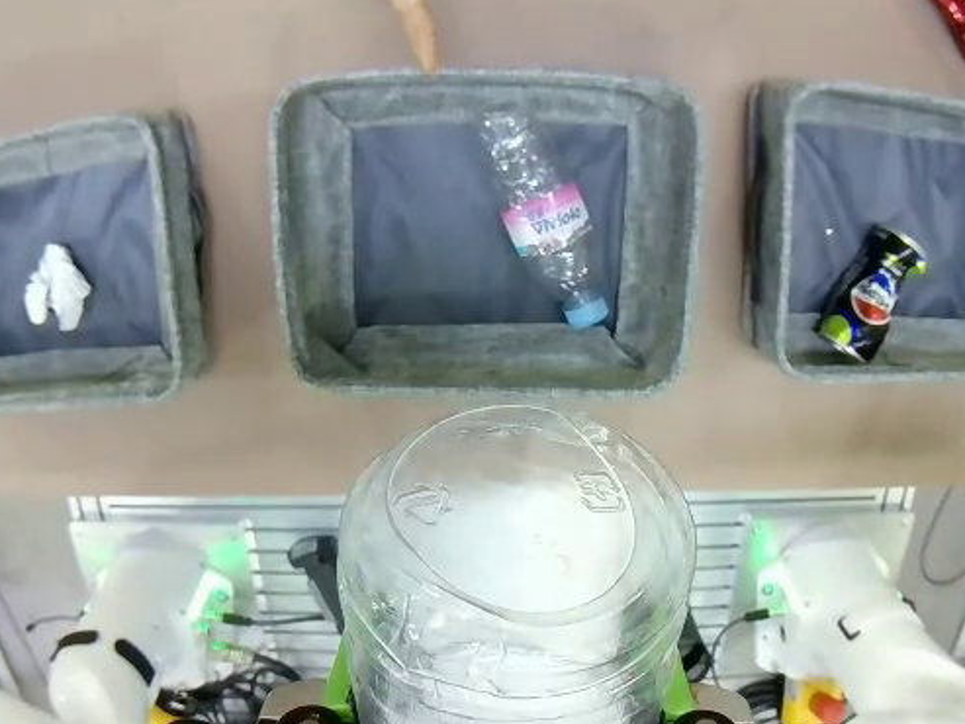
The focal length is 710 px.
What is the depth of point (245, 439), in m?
0.601
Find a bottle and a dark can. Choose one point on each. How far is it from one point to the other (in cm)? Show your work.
Bottle: at (545, 216), depth ≈ 46.8 cm
Dark can: at (858, 314), depth ≈ 49.8 cm
Offset across the image ≈ 26.1 cm
Depth offset = 49.8 - 46.8 = 3.0 cm
Total distance = √(offset across the image² + depth offset²) = √(26.1² + 3.0²) = 26.3 cm
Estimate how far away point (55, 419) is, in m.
0.593
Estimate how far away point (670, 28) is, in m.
0.454
